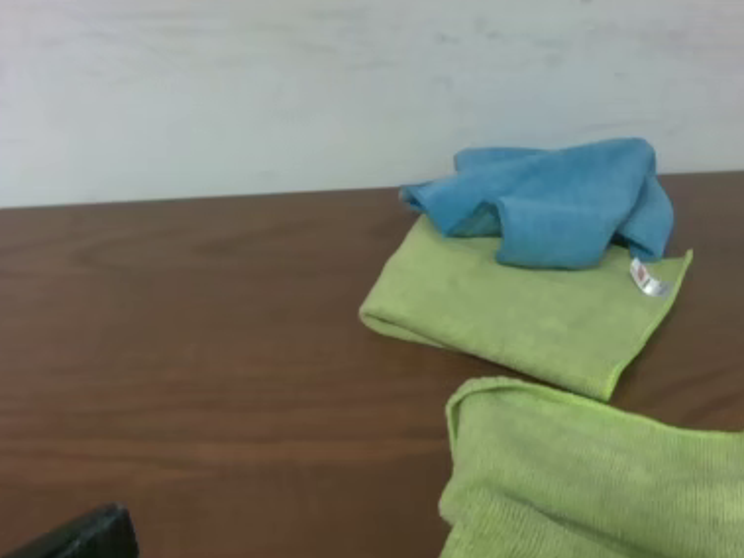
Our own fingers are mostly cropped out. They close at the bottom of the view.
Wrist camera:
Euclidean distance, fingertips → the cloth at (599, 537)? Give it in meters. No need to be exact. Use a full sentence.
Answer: The Euclidean distance from the gripper fingertips to the cloth at (599, 537) is 0.19 m.
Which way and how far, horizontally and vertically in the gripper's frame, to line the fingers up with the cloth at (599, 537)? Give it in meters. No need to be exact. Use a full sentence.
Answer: Move the gripper 0.07 m to the right and 0.12 m down.
